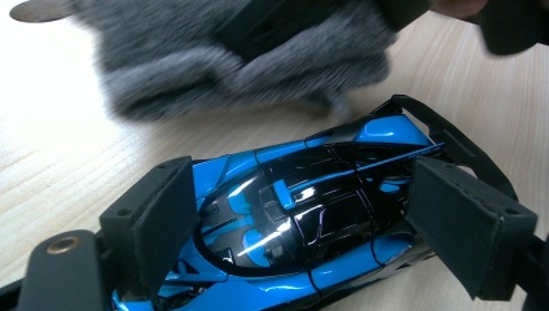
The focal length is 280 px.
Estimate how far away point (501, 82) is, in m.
0.220
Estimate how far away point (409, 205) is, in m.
0.090
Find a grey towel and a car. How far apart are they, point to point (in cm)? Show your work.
Grey towel: at (172, 73), depth ~ 12.2 cm
Car: at (303, 235), depth ~ 9.3 cm
Difference in the image plane ~ 8.2 cm
Depth difference = 12.2 - 9.3 = 2.9 cm
Total distance = sqrt(difference in the image plane**2 + depth difference**2) = sqrt(8.2**2 + 2.9**2) = 8.7 cm
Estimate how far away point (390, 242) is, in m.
0.098
